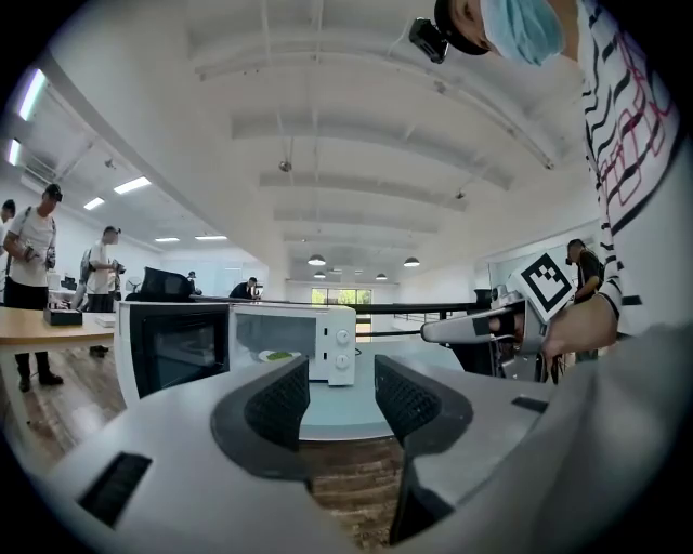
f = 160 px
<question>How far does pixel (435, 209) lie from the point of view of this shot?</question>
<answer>3907 mm or so.</answer>
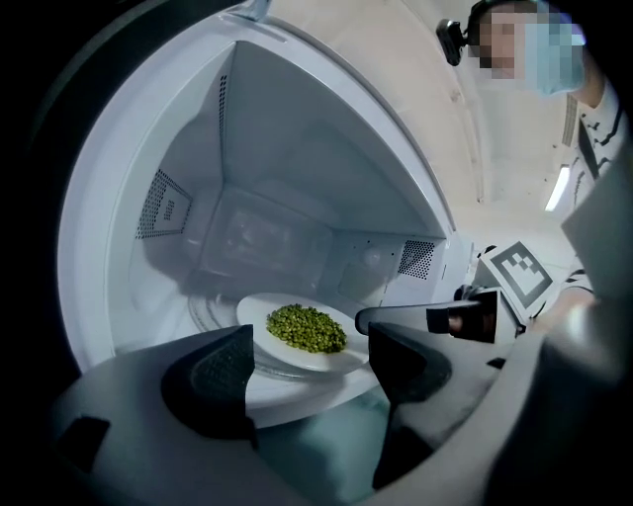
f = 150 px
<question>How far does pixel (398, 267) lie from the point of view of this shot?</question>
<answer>227 mm or so.</answer>
